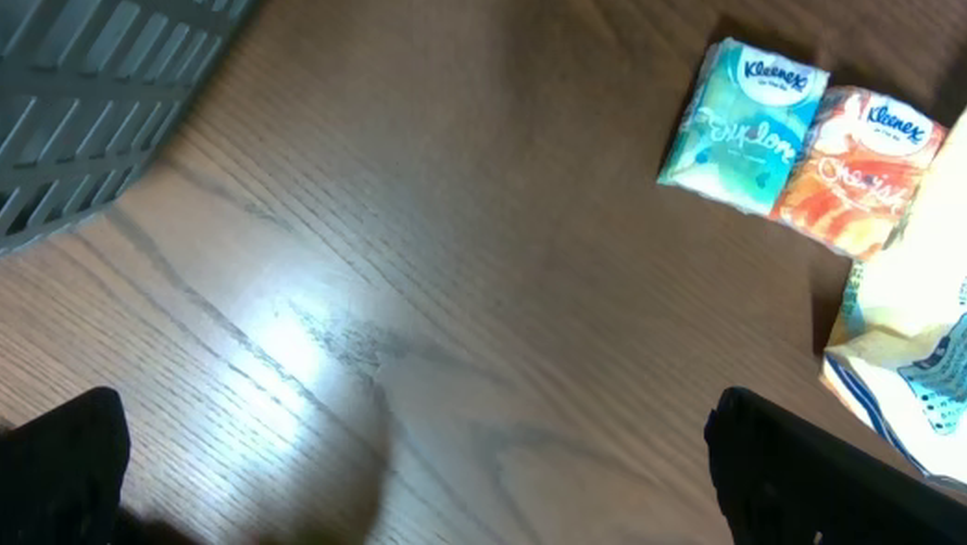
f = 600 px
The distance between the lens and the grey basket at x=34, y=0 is 154mm.
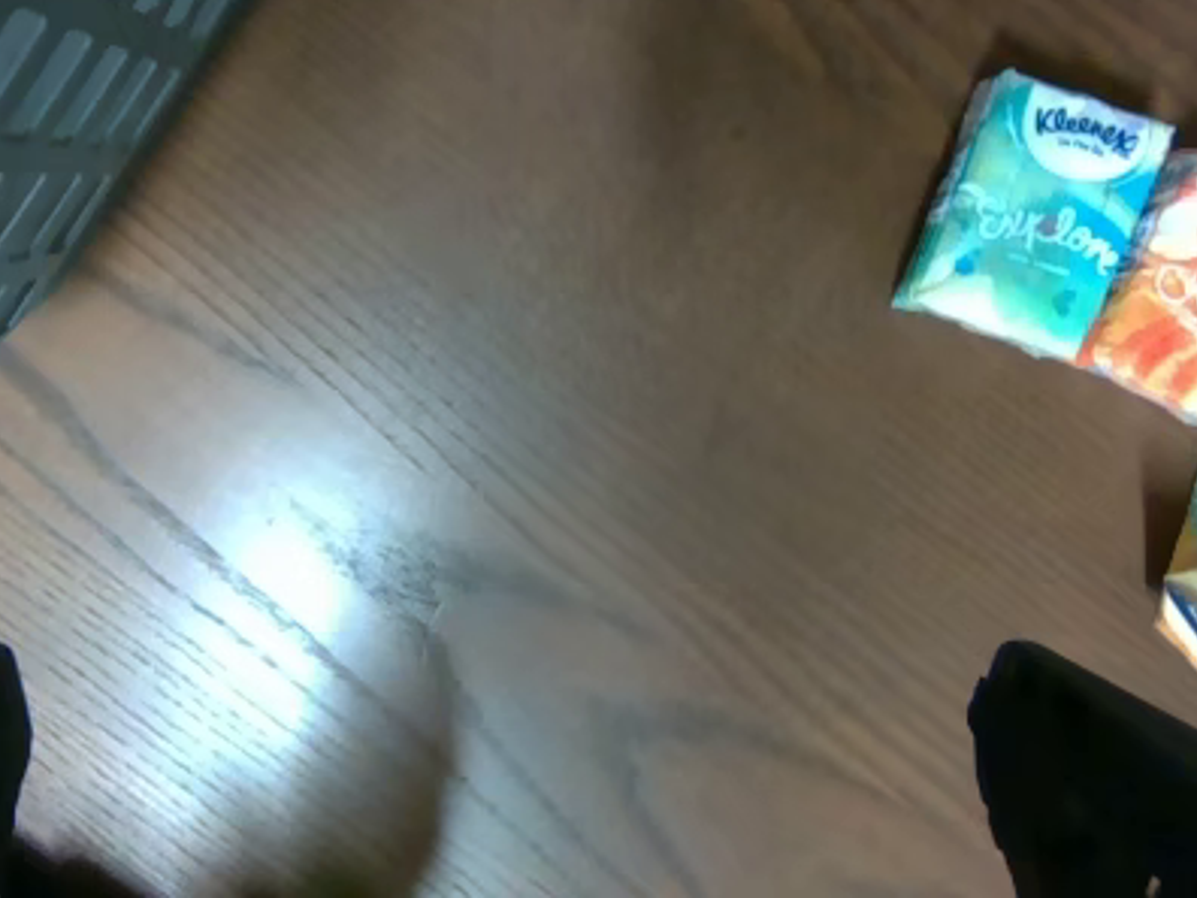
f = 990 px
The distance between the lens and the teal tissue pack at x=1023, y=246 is 284mm.
